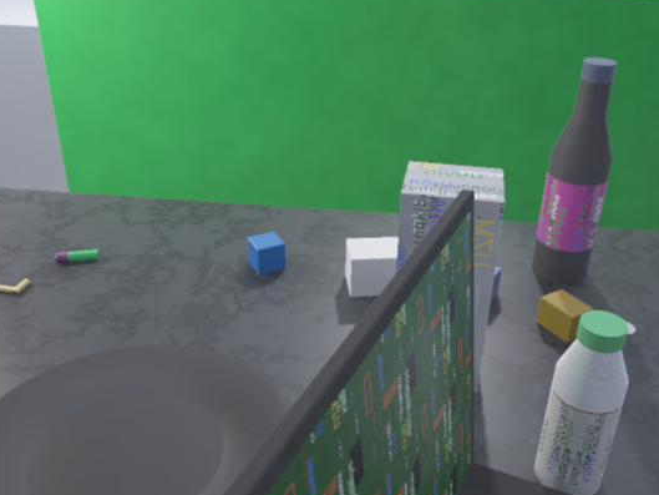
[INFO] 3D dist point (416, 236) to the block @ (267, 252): 26.3cm
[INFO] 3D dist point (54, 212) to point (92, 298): 22.3cm
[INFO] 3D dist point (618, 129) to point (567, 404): 81.6cm
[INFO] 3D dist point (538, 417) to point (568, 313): 12.3cm
